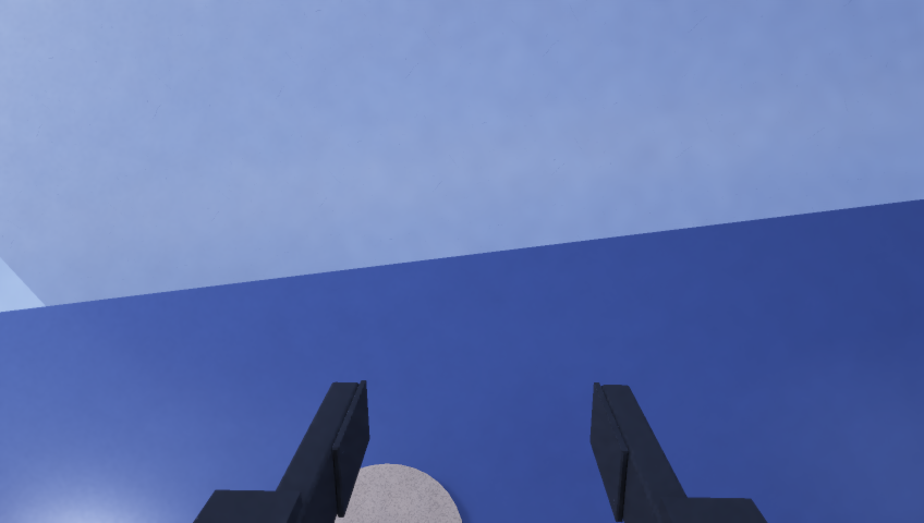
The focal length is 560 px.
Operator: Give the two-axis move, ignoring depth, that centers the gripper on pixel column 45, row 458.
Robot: 27.3 cm left, 11.7 cm down
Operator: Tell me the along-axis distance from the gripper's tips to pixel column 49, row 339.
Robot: 23.1 cm
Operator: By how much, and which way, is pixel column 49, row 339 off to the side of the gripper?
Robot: 33.9 cm left
